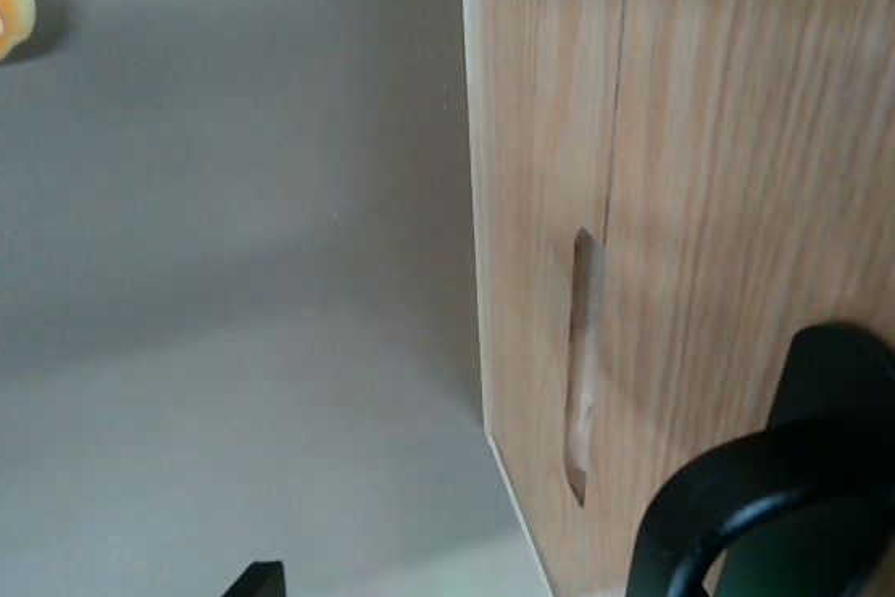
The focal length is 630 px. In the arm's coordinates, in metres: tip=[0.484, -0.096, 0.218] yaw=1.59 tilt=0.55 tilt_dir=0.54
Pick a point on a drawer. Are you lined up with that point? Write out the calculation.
Drawer: pixel (799, 154)
Going straight down, the gripper lands at: (367, 204)
Gap right in the image ~ 0.060 m
Gap up in the image ~ 0.101 m
Image right, in the arm's axes = (cos(yaw), sin(yaw)) = (cos(1.59), sin(1.59)) = (-0.019, 1.000)
Image up, in the arm's axes = (-sin(yaw), cos(yaw)) = (-1.000, -0.019)
Move = gap right * image right + gap up * image up = 0.060 * (-0.019, 1.000) + 0.101 * (-1.000, -0.019) = (-0.102, 0.058) m
New position = tip + move = (0.484, -0.096) + (-0.102, 0.058) = (0.382, -0.038) m
Length of the move = sqrt((-0.102)**2 + 0.058**2) = 0.117 m
Lined up (within 0.02 m)? 0.117 >= 0.02, so no
